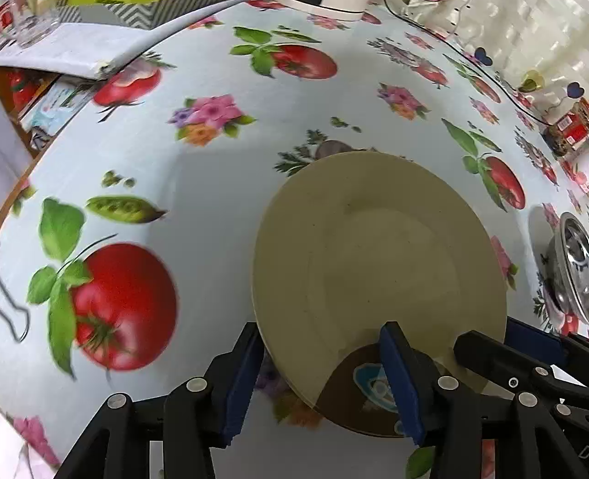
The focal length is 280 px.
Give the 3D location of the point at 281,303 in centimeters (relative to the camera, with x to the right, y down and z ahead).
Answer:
(-0.5, 2.5, 11.0)

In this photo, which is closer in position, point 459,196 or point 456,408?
point 456,408

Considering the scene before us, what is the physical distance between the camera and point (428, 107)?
0.251m

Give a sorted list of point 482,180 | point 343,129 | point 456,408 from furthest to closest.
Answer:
1. point 482,180
2. point 343,129
3. point 456,408

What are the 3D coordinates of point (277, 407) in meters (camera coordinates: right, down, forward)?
(-0.010, 0.080, 0.119)

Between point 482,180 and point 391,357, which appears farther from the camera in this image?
point 482,180

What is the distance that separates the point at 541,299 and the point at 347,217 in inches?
8.61

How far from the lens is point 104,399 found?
100 mm

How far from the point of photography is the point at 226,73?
20.5cm

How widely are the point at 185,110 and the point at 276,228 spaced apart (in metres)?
0.130

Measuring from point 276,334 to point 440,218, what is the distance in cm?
11.1

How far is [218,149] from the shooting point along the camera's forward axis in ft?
0.563

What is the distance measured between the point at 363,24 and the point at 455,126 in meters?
0.226

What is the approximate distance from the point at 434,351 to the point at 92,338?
0.570 feet

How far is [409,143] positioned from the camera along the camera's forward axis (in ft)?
0.705

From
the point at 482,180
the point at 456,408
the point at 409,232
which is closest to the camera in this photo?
the point at 456,408

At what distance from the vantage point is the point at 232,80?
202 mm

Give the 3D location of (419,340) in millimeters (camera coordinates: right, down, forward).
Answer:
(59, 48, 119)

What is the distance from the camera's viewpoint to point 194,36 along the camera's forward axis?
22.4cm

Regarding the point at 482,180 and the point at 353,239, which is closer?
the point at 353,239

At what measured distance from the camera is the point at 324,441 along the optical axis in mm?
115

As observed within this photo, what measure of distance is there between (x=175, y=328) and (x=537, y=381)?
165mm

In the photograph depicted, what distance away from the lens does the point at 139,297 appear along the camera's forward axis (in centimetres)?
12.7
